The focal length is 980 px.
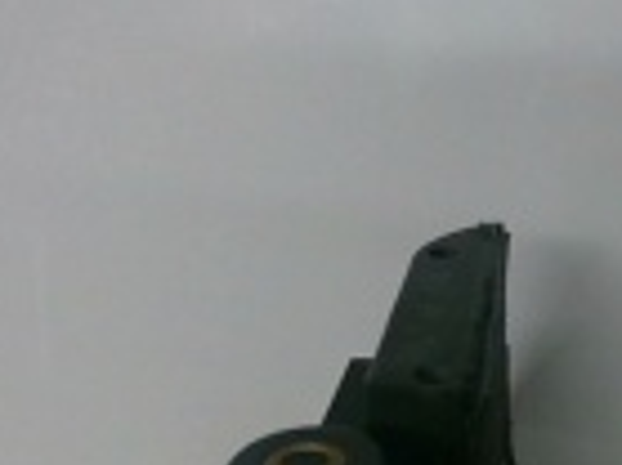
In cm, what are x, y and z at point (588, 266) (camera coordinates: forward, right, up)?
(9.3, 2.7, -0.3)

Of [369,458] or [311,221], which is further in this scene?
[311,221]

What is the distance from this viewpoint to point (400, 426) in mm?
70

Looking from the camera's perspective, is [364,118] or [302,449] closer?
[302,449]

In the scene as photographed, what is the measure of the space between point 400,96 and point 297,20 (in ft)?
0.083

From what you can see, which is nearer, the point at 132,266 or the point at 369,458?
the point at 369,458

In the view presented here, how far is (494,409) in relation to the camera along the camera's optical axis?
0.255 ft

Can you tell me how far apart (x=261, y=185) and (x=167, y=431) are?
0.034 metres

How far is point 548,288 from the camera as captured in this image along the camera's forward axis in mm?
95

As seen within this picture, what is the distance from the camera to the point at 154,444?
0.123 m

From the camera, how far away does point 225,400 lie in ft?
0.394

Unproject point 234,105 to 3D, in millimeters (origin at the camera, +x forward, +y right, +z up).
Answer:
(145, -10, 18)

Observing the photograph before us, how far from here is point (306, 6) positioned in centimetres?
14.4

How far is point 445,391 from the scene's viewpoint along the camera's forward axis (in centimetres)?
6.9

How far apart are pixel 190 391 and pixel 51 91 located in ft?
0.207

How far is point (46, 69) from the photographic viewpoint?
0.168 metres

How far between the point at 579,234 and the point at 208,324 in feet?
0.170

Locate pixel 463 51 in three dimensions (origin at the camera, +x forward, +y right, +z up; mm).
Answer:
(121, 19, 23)

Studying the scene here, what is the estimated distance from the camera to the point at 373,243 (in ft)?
0.391

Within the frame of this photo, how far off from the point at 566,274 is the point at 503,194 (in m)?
0.015

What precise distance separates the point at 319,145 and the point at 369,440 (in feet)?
0.221
